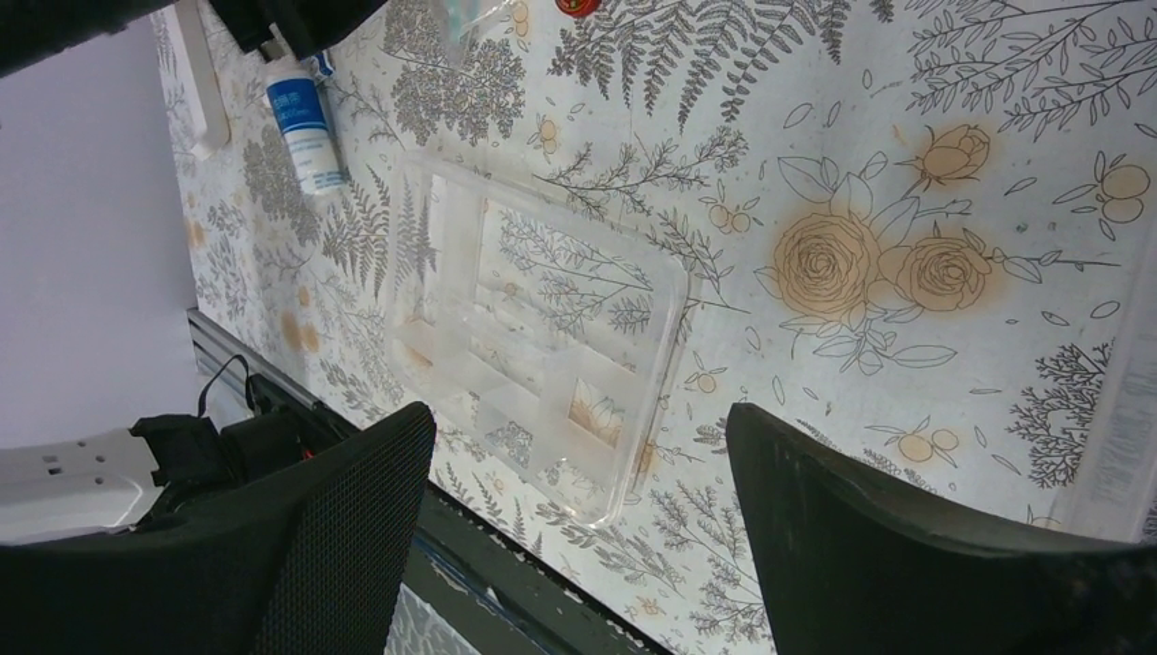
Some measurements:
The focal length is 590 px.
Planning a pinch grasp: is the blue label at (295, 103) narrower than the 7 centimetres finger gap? yes
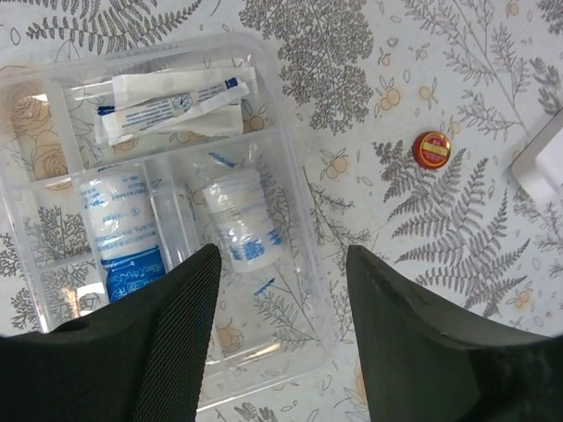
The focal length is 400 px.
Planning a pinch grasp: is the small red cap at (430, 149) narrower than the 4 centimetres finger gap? yes
